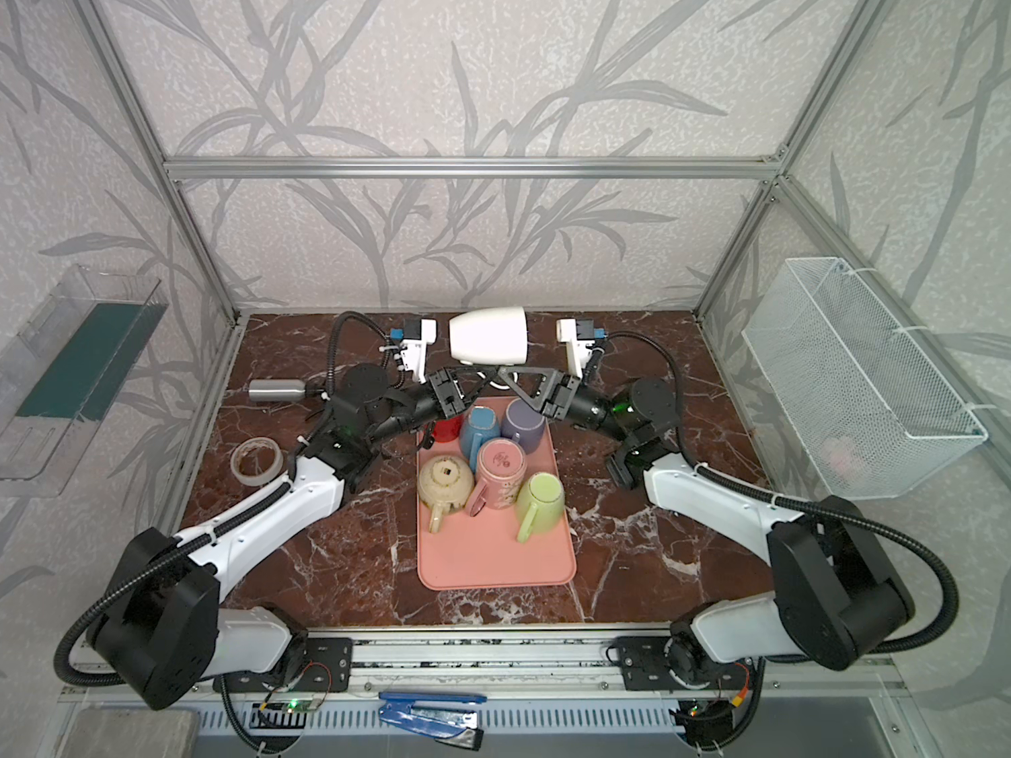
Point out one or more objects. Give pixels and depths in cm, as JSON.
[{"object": "pink mug", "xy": [501, 459], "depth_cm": 85.6}, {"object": "pink plastic tray", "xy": [543, 460], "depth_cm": 98.2}, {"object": "white wire basket", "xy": [841, 405], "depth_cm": 81.7}]
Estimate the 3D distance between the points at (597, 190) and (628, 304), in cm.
36.1
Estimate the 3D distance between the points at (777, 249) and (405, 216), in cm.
77.9
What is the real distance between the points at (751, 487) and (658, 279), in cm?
78.6
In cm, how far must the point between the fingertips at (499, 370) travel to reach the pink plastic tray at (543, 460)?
35.3
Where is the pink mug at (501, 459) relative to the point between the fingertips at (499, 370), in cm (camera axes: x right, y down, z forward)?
2.0, 15.7, 15.0
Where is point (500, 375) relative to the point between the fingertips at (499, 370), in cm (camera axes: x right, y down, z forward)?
0.1, 0.6, -0.9
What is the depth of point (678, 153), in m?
0.974
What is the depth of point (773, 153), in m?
0.961
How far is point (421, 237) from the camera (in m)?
1.121
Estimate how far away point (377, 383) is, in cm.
59.0
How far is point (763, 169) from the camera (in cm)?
96.2
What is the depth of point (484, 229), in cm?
111.1
